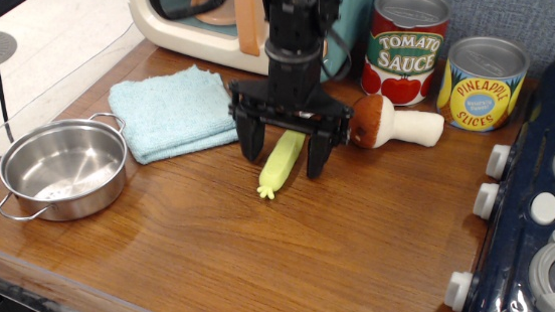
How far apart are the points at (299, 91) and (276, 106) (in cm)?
2.3
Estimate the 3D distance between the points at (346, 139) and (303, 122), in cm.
3.6
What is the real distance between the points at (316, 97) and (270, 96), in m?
0.036
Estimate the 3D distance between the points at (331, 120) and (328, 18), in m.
0.080
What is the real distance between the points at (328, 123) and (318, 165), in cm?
3.8
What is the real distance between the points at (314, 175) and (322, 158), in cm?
2.2
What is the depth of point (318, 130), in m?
0.470
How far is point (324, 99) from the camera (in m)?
0.467
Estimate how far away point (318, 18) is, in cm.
40.4
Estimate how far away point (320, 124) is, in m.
0.475
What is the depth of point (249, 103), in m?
0.481
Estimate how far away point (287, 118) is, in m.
0.479
